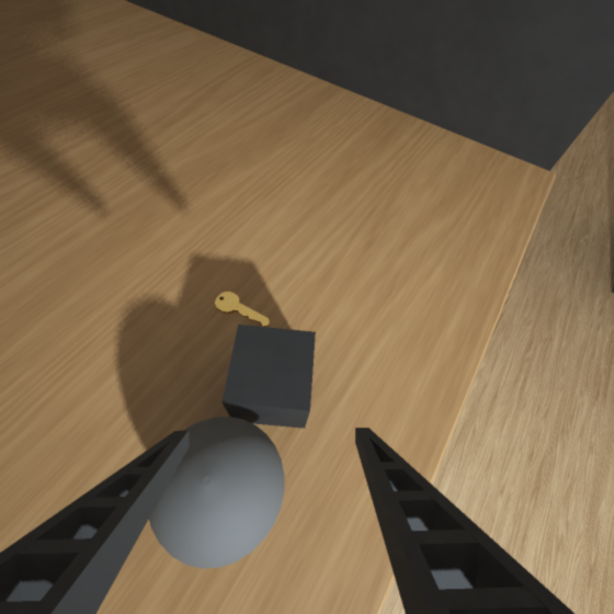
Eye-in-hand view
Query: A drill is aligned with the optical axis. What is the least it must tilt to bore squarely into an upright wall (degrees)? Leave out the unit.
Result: 59
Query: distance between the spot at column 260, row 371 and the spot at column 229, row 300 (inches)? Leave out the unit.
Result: 3.9
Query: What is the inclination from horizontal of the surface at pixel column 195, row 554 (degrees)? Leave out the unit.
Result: 54
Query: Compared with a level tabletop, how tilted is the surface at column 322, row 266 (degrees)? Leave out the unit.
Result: 0
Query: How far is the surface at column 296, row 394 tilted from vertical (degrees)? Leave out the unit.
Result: 90
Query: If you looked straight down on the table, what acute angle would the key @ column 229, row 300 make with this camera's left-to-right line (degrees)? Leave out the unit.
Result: 29
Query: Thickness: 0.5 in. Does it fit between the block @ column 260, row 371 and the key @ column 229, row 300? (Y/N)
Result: Y
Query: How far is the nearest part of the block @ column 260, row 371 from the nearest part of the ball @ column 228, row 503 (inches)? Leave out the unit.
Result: 0.2
